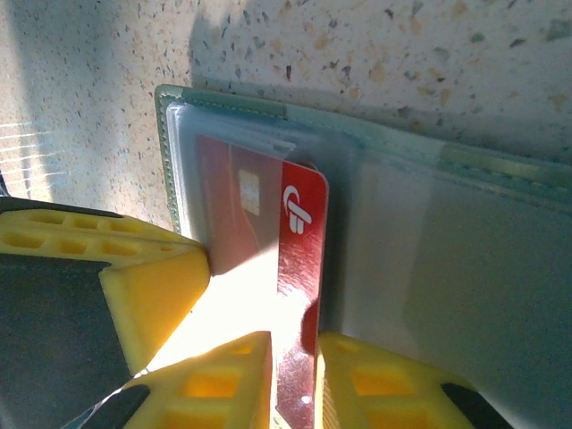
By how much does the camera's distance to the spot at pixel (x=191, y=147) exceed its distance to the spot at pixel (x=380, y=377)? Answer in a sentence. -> The spot at pixel (x=191, y=147) is farther by 0.053m.
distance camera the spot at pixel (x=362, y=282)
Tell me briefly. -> Roughly 0.089m.
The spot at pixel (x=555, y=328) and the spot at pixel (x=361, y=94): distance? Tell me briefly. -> About 0.059m apart.
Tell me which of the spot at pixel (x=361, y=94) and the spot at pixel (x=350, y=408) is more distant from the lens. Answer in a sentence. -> The spot at pixel (x=361, y=94) lies farther out.
